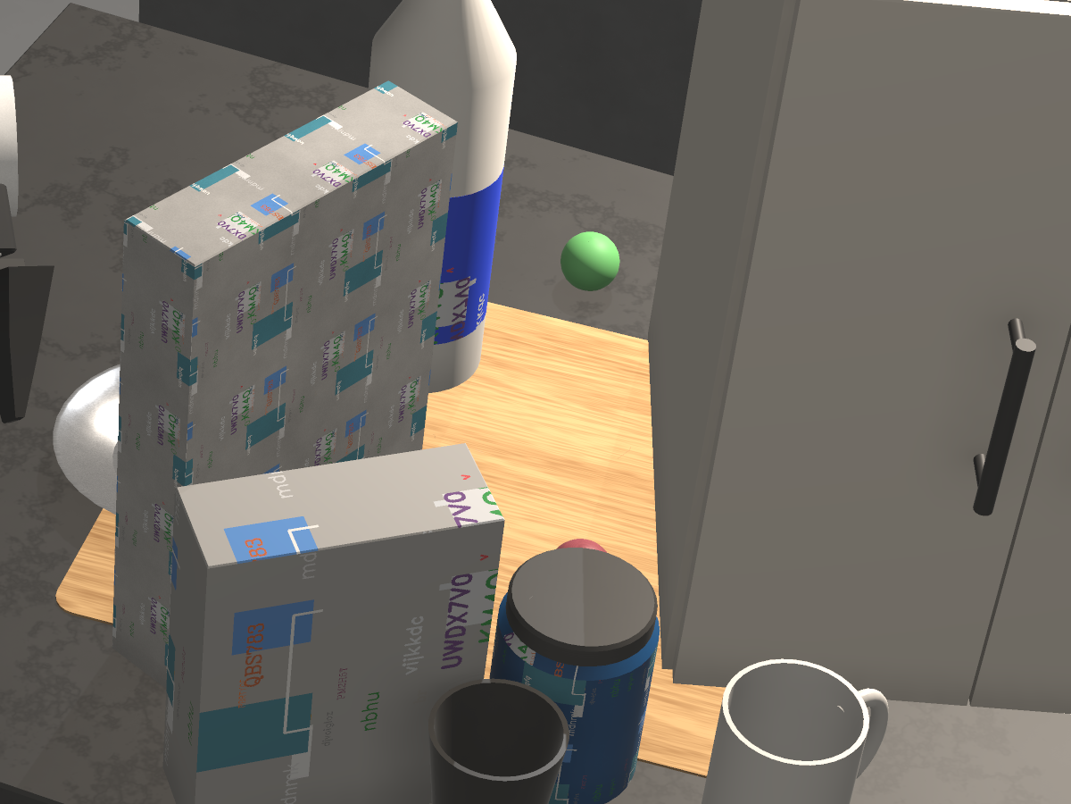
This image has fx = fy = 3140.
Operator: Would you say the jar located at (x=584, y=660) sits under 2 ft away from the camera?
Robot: no
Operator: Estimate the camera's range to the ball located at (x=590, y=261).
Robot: The ball located at (x=590, y=261) appears at a camera distance of 6.9 ft.
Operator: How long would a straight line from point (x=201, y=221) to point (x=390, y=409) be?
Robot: A straight line from point (x=201, y=221) to point (x=390, y=409) would be 0.8 ft long.
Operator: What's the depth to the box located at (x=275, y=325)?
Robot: The box located at (x=275, y=325) appears at a camera distance of 5.5 ft.
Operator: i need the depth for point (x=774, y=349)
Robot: Point (x=774, y=349) lies at roughly 5.5 ft from the camera.
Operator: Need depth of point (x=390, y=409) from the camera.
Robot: The depth of point (x=390, y=409) is 5.9 ft.
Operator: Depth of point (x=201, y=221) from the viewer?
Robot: From the lens, point (x=201, y=221) is about 5.3 ft away.
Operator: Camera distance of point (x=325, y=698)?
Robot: Point (x=325, y=698) has a depth from the camera of 5.4 ft.
